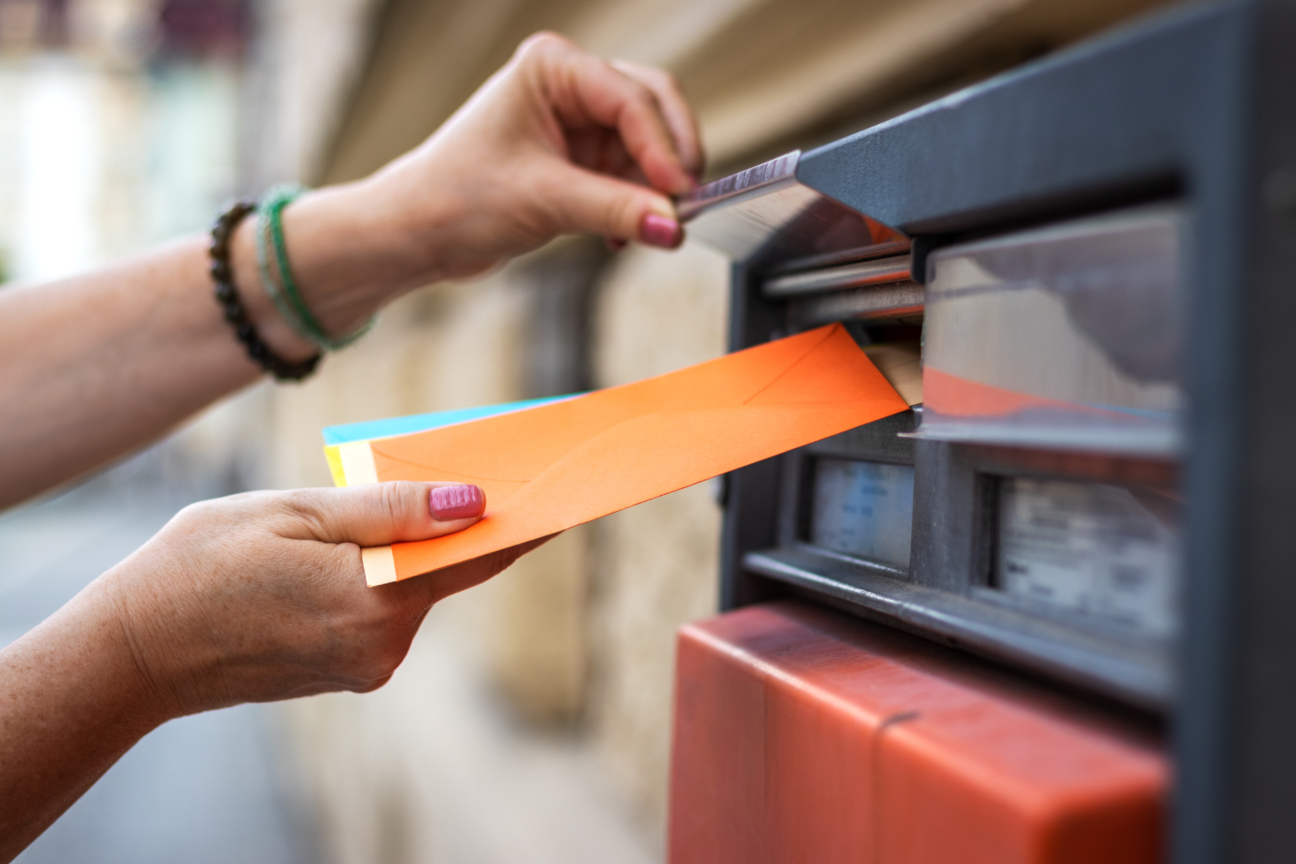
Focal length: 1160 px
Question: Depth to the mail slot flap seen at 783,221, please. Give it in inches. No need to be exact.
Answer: 17

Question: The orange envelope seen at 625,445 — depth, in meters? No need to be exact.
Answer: 0.41

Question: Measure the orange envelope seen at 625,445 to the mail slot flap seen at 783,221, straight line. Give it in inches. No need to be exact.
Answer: 4

